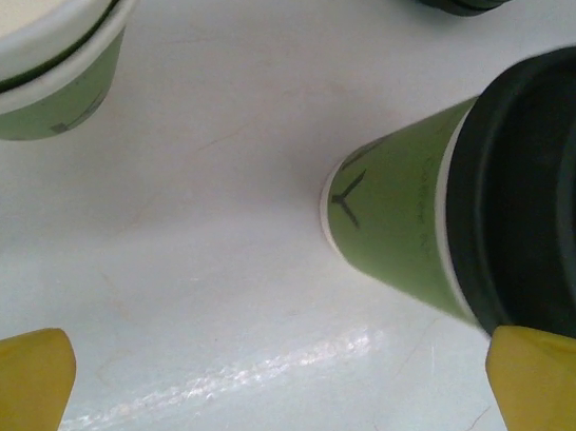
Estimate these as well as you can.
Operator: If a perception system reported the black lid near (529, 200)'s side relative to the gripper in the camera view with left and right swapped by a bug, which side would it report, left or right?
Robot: left
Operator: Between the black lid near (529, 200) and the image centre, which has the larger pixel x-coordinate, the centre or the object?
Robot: the object
